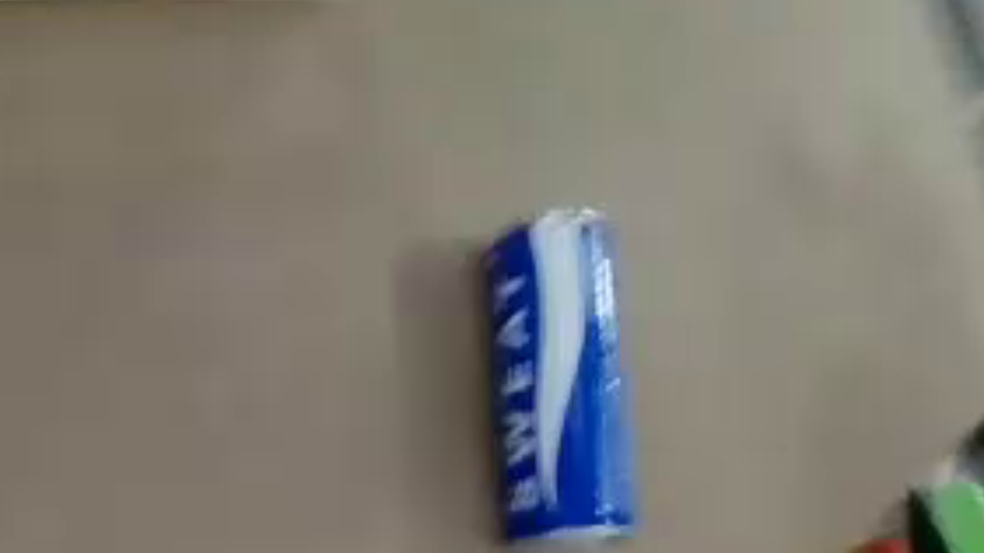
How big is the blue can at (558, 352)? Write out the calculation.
True size ~ 12.8 cm
Opposite edges: (551, 211), (569, 536)
Size in the image = sqrt((569 - 551)**2 + (536 - 211)**2) = 325 px
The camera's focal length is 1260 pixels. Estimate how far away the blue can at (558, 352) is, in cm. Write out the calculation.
Distance from the camera = focal length * true size / size in the image = 1260 * 12.8 / 325 = 49.6 cm
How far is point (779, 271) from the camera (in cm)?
72.6
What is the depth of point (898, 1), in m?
1.024
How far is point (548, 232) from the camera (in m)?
0.501
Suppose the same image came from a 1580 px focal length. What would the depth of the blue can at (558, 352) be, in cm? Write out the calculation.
Distance from the camera = focal length * true size / size in the image = 1580 * 12.8 / 325 = 62.2 cm
